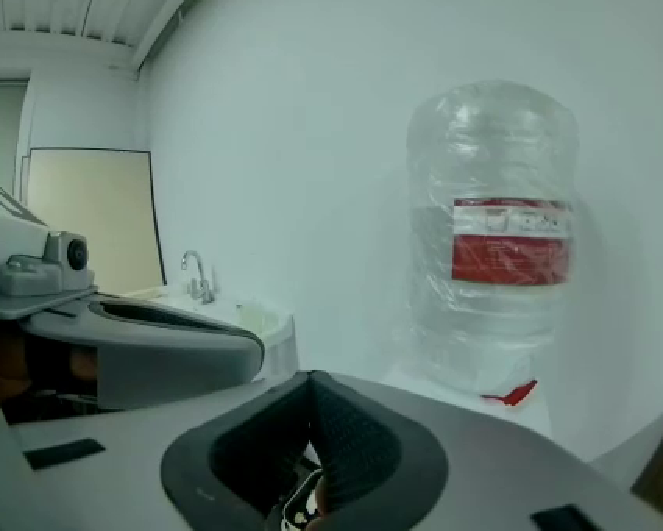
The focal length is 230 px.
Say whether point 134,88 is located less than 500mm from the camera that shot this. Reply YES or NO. NO
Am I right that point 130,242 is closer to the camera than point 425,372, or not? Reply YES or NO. NO
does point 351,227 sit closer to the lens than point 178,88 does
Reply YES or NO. YES
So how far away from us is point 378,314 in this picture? roughly 621mm
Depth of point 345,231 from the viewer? roughly 635mm
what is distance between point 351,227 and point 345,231 roughly 23mm
